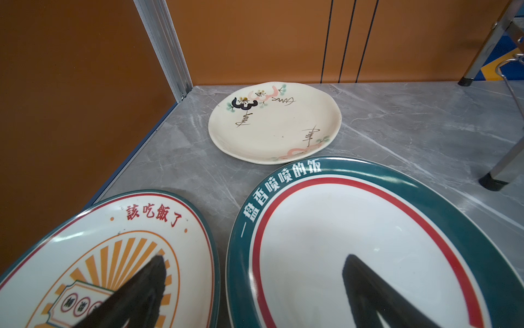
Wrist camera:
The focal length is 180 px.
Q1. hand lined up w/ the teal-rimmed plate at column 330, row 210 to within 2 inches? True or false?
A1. false

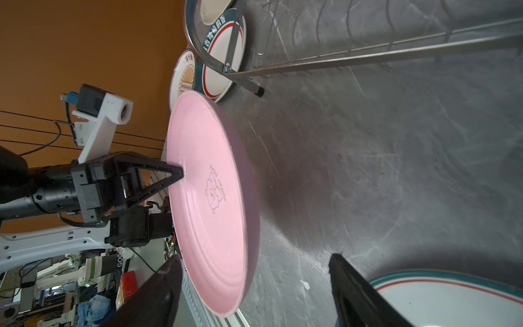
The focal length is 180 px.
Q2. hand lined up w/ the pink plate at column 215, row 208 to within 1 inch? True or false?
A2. false

